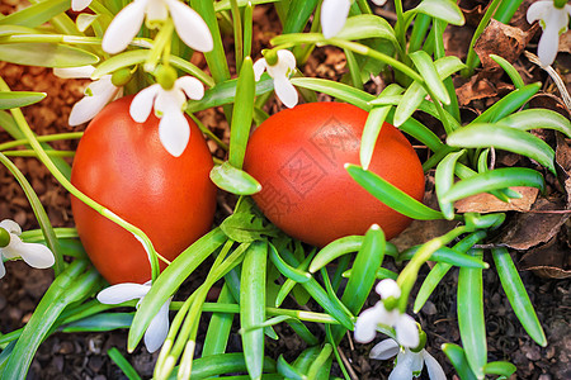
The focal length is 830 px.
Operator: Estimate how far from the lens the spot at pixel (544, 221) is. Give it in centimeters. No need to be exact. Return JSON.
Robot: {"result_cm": 26}
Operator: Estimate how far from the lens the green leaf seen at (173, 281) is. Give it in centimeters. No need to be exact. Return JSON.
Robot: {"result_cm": 25}
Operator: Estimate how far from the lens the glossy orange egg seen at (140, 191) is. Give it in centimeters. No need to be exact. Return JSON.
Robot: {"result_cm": 26}
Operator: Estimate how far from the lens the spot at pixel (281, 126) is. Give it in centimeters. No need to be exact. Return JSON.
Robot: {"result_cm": 26}
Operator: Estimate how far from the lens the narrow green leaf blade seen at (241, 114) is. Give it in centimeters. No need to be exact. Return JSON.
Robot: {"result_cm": 25}
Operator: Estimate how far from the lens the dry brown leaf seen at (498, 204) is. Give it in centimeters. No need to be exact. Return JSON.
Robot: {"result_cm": 26}
